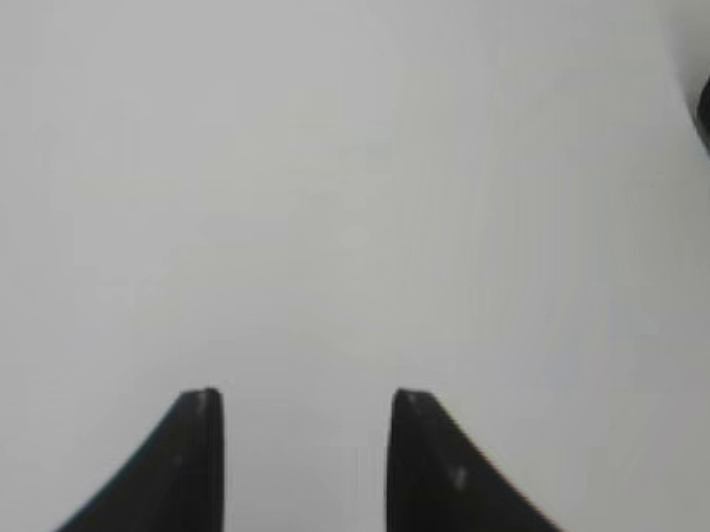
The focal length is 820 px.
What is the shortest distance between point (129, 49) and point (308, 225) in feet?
0.63

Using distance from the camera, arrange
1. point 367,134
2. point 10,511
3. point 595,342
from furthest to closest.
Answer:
point 367,134
point 595,342
point 10,511

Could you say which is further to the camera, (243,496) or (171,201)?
(171,201)

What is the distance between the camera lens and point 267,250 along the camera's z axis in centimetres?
39.8

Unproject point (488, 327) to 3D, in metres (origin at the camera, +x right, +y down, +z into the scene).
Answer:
(0.059, 0.027, 0.374)

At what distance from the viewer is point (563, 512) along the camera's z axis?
0.32 m

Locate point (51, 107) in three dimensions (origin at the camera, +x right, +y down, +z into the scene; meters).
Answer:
(-0.177, -0.092, 0.464)

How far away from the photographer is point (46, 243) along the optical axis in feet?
1.29

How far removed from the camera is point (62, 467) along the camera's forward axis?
1.045 feet

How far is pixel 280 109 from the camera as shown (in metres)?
0.47

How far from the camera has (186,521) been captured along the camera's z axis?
0.09 m

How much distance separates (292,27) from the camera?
0.53 metres

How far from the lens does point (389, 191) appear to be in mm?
428

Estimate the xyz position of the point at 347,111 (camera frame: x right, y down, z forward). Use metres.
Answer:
(-0.004, -0.089, 0.471)

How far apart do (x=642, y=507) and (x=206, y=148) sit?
273mm

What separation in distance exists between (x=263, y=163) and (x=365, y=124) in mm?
65

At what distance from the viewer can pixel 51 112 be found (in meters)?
0.46

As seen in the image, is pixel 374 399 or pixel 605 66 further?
pixel 605 66

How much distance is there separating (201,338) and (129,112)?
0.556ft

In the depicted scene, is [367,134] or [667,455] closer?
[667,455]

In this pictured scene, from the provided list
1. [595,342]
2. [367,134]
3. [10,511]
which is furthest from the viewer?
[367,134]

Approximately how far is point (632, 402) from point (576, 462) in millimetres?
39

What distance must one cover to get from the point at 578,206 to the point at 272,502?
21.9cm
